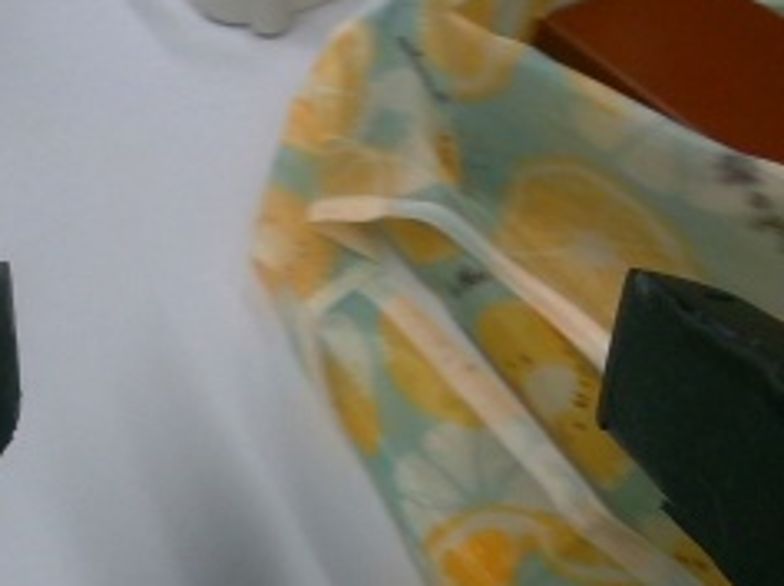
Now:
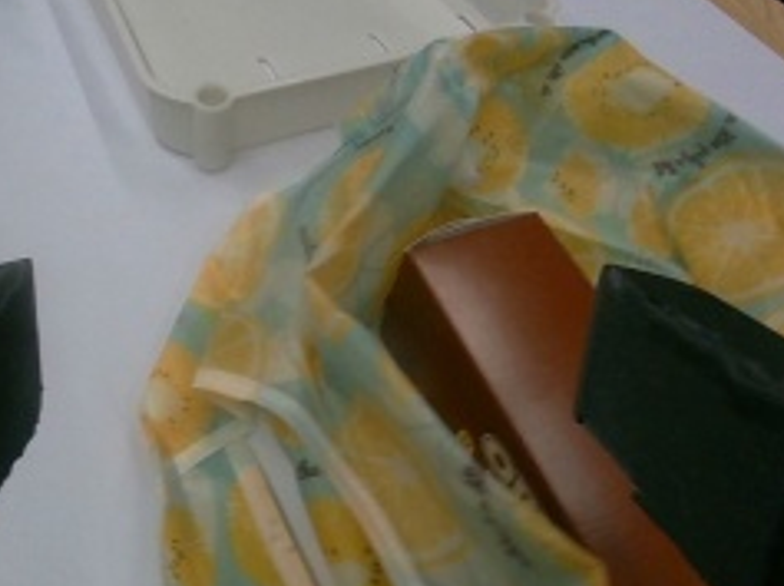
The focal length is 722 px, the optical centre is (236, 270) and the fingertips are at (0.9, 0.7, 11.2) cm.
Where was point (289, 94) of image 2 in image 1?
out of view
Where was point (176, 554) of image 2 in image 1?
[335, 401]
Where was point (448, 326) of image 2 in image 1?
[613, 80]
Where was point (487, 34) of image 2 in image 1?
out of view
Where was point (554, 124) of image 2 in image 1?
out of view
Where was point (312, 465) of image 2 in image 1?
[475, 271]
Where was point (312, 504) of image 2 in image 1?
[482, 316]
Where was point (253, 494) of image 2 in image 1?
[406, 322]
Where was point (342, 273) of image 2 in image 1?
[484, 10]
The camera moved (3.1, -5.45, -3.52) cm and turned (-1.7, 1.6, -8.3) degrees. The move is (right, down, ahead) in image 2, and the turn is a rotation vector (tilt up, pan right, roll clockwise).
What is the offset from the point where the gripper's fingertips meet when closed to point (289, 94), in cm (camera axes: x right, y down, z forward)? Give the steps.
In image 1: out of view, so can't triangulate
Depth by eye ≈ 30.2 cm
Right of the camera = (x − centre x) × depth / focal length = (289 − 236) × 30.2 / 722 = 2.2 cm
Down from the camera = (y − centre y) × depth / focal length = (94 − 270) × 30.2 / 722 = -7.4 cm
From the fingertips = (right, down, depth) − fingertips = (2.2, -7.4, 30.2) − (0.9, 0.7, 11.2) = (1.3, -8.1, 19.0) cm
If I closed now, would that point be between the fingertips? no
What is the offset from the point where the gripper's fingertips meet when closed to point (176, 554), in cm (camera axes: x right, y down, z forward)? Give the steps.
In image 1: (335, 401)
Lens distortion: small
Corrected for the turn = (335, 401) rotated by (1.7, -1.6, 8.3) degrees = (296, 390)
Disparity in y = 390 − 554 = -164 px
Pixels from centre = 390 − 270 = 120 px
Depth = (focal length × move down − pixels from centre × move ahead) / disparity = (722 × (-5.45) − 120 × (-3.52)) / (-164) = (-3934.9 − (-422.4)) / (-164) = -3512.5 / (-164) = 21.4 cm
Right of the camera = (x − centre x) × depth / focal length = (176 − 236) × 21.4 / 722 = -1.8 cm
Down from the camera = (y − centre y) × depth / focal length = (554 − 270) × 21.4 / 722 = 8.4 cm
From the fingertips = (right, down, depth) − fingertips = (-1.8, 8.4, 21.4) − (0.9, 0.7, 11.2) = (-2.7, 7.7, 10.2) cm
If I closed now, would that point be between the fingertips? no
